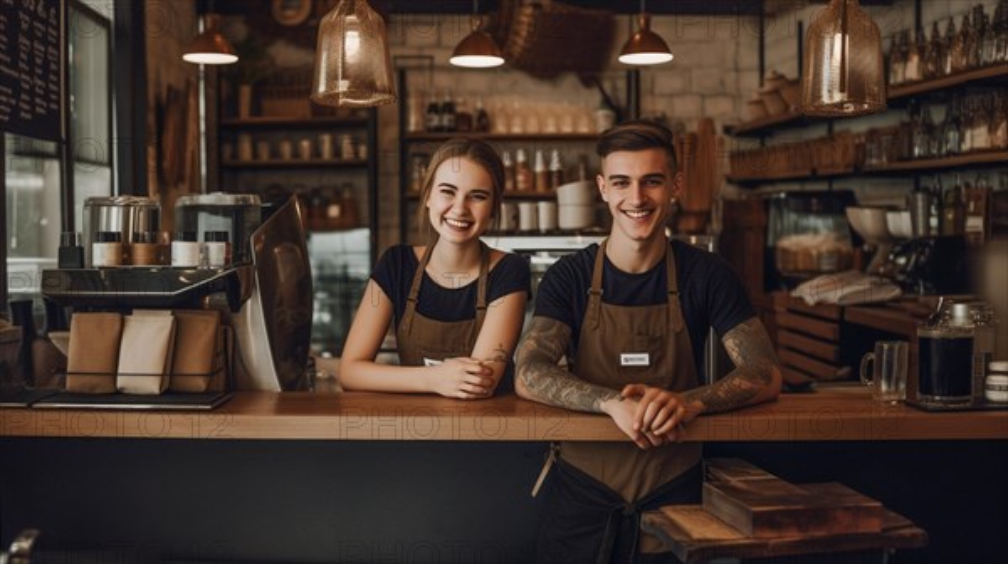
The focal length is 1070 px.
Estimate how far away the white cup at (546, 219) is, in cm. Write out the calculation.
Edges: (546, 200), (548, 232)
True size ≈ 15.5 cm
Size in pixels = √((548 - 546)² + (232 - 200)²) = 32 px
Distance = focal length × true size / size in pixels = 1070 × 15.5 / 32 = 518.3 cm
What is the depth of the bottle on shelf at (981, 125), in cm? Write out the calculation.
Edges: (982, 94), (980, 149)
True size ≈ 23.7 cm
Size in pixels = √((982 - 980)² + (149 - 94)²) = 55 px
Distance = focal length × true size / size in pixels = 1070 × 23.7 / 55 = 461.1 cm
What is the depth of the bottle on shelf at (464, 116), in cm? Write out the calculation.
Edges: (464, 96), (463, 132)
True size ≈ 24.5 cm
Size in pixels = √((464 - 463)² + (132 - 96)²) = 36 px
Distance = focal length × true size / size in pixels = 1070 × 24.5 / 36 = 728.2 cm
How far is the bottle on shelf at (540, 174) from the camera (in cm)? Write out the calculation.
Edges: (540, 149), (542, 193)
True size ≈ 29.8 cm
Size in pixels = √((542 - 540)² + (193 - 149)²) = 44 px
Distance = focal length × true size / size in pixels = 1070 × 29.8 / 44 = 724.7 cm
